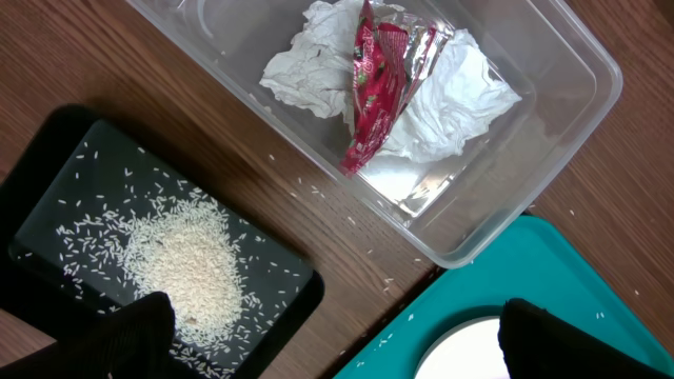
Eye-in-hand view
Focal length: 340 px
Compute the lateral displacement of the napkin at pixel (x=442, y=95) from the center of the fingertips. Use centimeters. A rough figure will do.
Estimate: 9 centimeters to the right.
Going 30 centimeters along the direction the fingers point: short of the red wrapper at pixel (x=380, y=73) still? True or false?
false
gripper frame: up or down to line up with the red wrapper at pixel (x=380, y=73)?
Go up.
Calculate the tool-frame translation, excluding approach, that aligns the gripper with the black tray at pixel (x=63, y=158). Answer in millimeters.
It's 249 millimeters to the left and 37 millimeters down in the gripper's frame.
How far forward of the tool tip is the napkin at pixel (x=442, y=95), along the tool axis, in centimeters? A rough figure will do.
Around 24 centimeters to go.
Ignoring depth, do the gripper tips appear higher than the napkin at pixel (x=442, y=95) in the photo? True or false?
False.
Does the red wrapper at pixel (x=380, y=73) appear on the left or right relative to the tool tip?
Right, judging by the image.
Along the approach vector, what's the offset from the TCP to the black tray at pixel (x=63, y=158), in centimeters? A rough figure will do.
22 centimeters.
